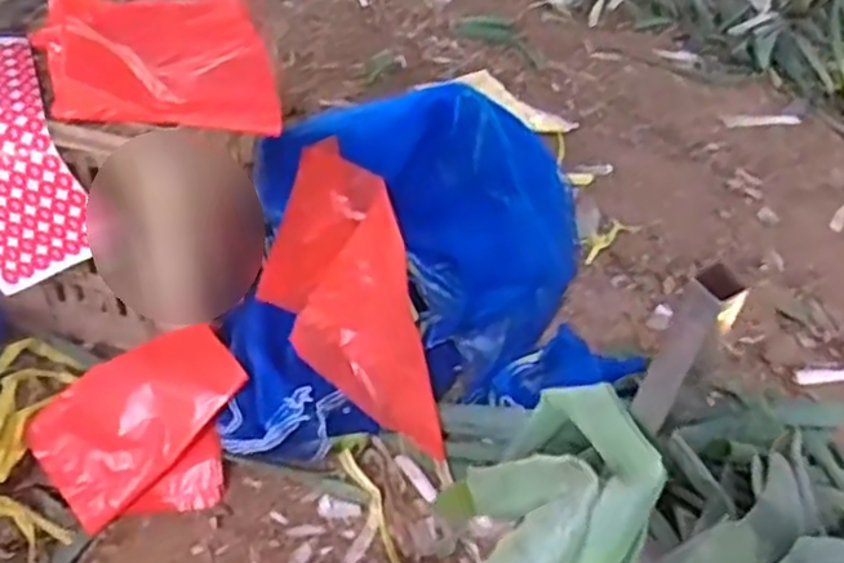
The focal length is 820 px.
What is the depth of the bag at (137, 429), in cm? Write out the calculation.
Edge pixels: (44, 472), (247, 377)
Physical size: about 24.1 cm
Apparent size = sqrt((247 - 44)^2 + (472 - 377)^2) = 224 px
Distance = focal length * physical size / apparent size = 820 * 24.1 / 224 = 88.2 cm
